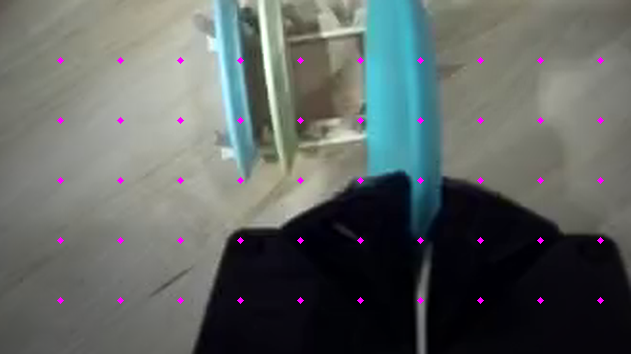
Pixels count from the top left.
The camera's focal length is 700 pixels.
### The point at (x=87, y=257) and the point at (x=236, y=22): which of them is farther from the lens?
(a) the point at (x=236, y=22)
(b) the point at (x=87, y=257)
(b)

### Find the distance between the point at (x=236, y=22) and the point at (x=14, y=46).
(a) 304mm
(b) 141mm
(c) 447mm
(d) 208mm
(d)

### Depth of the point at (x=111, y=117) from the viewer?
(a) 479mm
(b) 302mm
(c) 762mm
(a)

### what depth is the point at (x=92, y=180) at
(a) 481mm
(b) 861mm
(a)

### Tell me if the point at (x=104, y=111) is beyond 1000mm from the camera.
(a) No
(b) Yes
(a)

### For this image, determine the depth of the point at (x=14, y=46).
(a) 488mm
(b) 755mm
(a)

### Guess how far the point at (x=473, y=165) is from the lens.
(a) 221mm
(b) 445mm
(b)

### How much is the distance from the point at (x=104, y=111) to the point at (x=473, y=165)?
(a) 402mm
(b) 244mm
(b)

